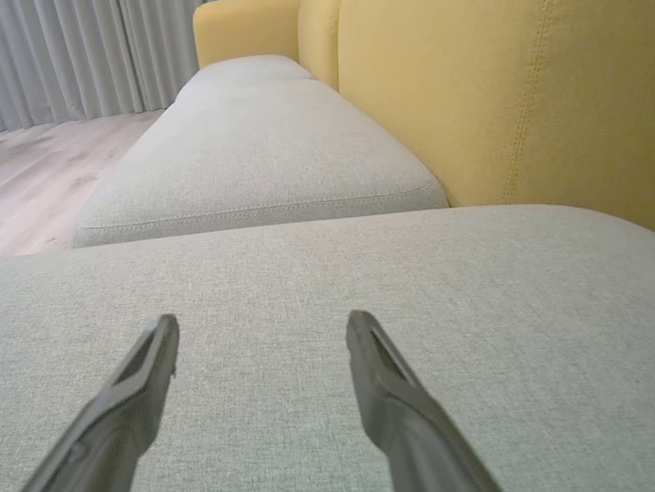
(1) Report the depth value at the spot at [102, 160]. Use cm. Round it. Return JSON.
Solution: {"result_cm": 212}
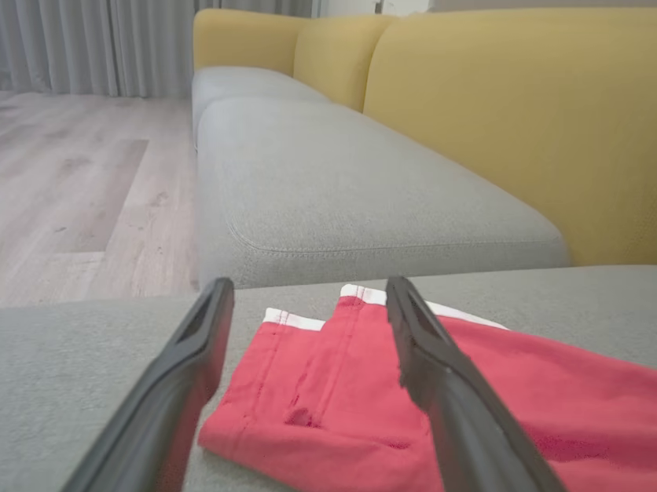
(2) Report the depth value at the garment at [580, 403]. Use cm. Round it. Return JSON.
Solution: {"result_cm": 20}
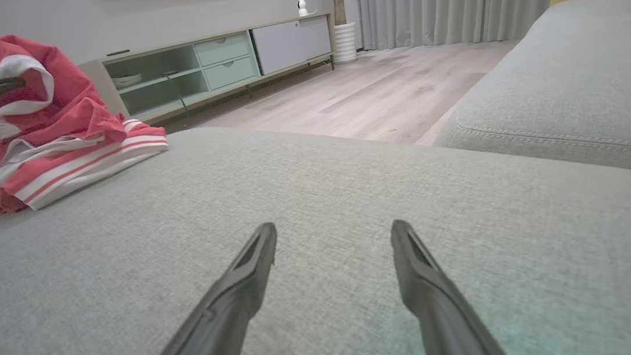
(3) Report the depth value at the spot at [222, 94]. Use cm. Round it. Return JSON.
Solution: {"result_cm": 210}
